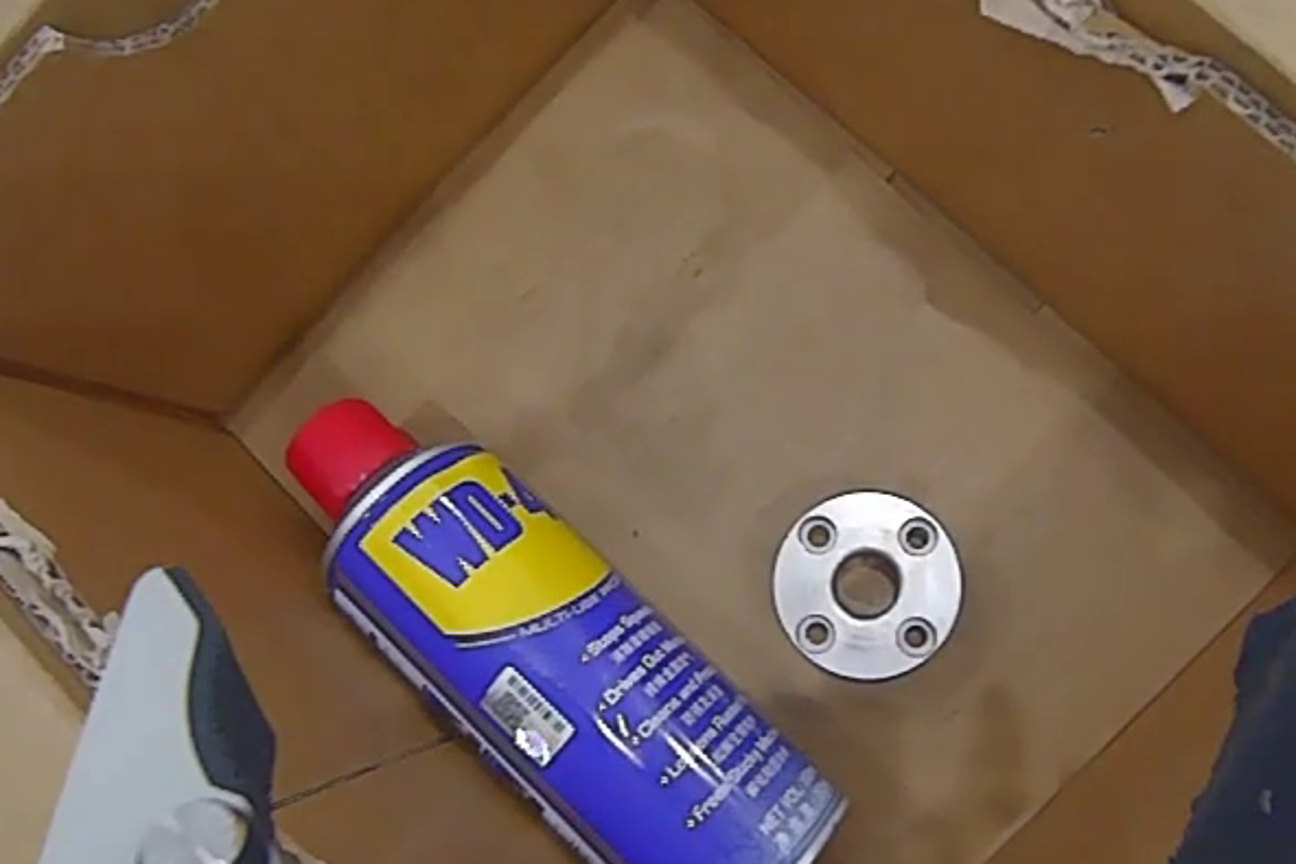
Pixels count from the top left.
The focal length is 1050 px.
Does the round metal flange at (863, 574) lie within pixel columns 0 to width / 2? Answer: no
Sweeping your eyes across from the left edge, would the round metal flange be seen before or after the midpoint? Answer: after
